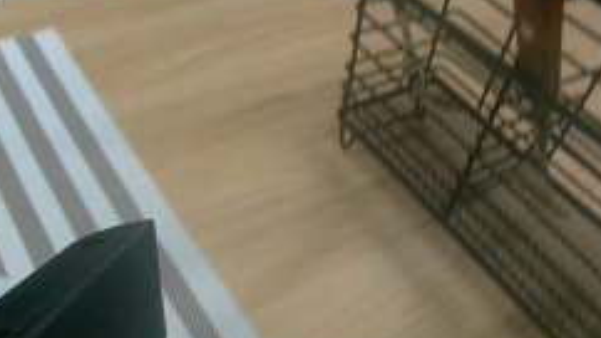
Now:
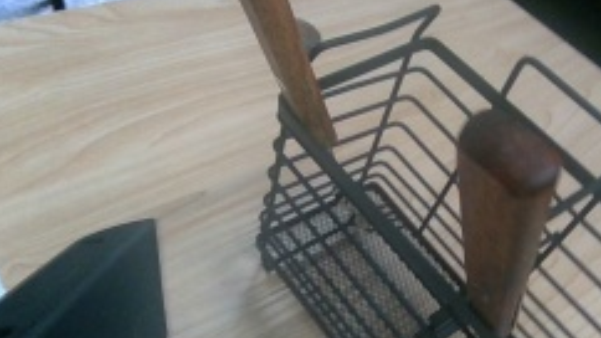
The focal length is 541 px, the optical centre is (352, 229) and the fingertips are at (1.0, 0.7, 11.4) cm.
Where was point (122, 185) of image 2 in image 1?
[224, 85]
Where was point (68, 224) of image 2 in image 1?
[181, 111]
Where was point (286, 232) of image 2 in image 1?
[364, 109]
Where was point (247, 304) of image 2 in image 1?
[329, 171]
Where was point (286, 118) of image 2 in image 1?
out of view
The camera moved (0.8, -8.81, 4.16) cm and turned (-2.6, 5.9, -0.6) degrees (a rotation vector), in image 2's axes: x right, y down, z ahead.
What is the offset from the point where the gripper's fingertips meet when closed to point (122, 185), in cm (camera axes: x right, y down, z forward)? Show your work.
Same point in image 1: (224, 85)
Lens distortion: small
With the camera's turn undone = (224, 85) rotated by (2.6, -5.9, 0.6) degrees = (163, 52)
Parallax in y = 52 - 185 = -133 px
Pixels from centre = 52 - 229 = -177 px
Depth = (focal length * move down - pixels from centre * move ahead) / parallax = (541 * (-8.81) - (-177) * 4.16) / (-133) = (-4766.21 - (-736.32)) / (-133) = -4029.89 / (-133) = 30.3 cm
Right of the camera = (x - centre x) * depth / focal length = (122 - 352) * 30.3 / 541 = -12.9 cm
Down from the camera = (y - centre y) * depth / focal length = (185 - 229) * 30.3 / 541 = -2.5 cm
From the fingertips = (right, down, depth) - fingertips = (-12.9, -2.5, 30.3) - (1.0, 0.7, 11.4) = (-13.9, -3.2, 18.9) cm
If I closed now, would that point be between the fingertips? no
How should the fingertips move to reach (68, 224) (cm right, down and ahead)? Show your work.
Same point in image 1: (181, 111)
Lens distortion: small
With the camera's turn undone = (181, 111) rotated by (2.6, -5.9, 0.6) degrees = (117, 78)
Parallax in y = 78 - 224 = -146 px
Pixels from centre = 78 - 229 = -151 px
Depth = (focal length * move down - pixels from centre * move ahead) / parallax = (541 * (-8.81) - (-151) * 4.16) / (-146) = (-4766.21 - (-628.16)) / (-146) = -4138.05 / (-146) = 28.3 cm
Right of the camera = (x - centre x) * depth / focal length = (68 - 352) * 28.3 / 541 = -14.9 cm
Down from the camera = (y - centre y) * depth / focal length = (224 - 229) * 28.3 / 541 = -0.3 cm
From the fingertips = (right, down, depth) - fingertips = (-14.9, -0.3, 28.3) - (1.0, 0.7, 11.4) = (-15.9, -1.0, 16.9) cm
If I closed now, would that point be between the fingertips? no
